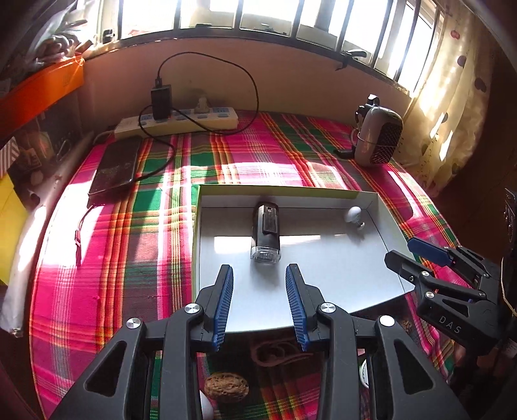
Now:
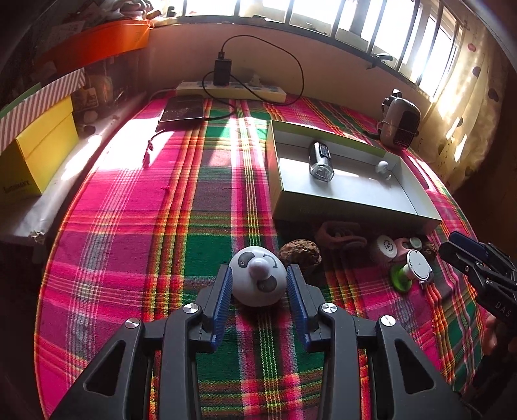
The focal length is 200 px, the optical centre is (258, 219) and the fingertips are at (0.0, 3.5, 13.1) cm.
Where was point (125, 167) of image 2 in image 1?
[63, 265]
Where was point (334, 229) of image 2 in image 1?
[269, 349]
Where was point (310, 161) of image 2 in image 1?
[252, 234]
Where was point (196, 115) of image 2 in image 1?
[124, 179]
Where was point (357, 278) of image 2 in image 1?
[299, 387]
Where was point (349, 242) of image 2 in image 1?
[286, 361]
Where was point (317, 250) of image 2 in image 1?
[240, 389]
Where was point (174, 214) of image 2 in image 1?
[108, 331]
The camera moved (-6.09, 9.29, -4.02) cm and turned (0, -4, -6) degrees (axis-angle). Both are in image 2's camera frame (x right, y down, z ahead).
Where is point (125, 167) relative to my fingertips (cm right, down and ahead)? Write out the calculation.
Match in image 1: (63, 265)
Lens distortion: too large to triangulate
Estimated depth ≈ 19.9 cm
Right of the camera ≈ -16.2 cm
Down from the camera ≈ -6.3 cm
From the fingertips = (right, down, depth) - fingertips = (-16.2, -6.3, 19.9) - (0.0, 3.5, 13.1) = (-16.2, -9.8, 6.8) cm
Between the fingers? no
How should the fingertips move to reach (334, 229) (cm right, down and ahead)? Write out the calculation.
Match in image 1: (269, 349)
Lens distortion: too large to triangulate
Estimated depth ≈ 16.8 cm
Right of the camera ≈ 6.7 cm
Down from the camera ≈ 0.9 cm
From the fingertips = (right, down, depth) - fingertips = (6.7, 0.9, 16.8) - (0.0, 3.5, 13.1) = (6.7, -2.6, 3.7) cm
Between the fingers? no
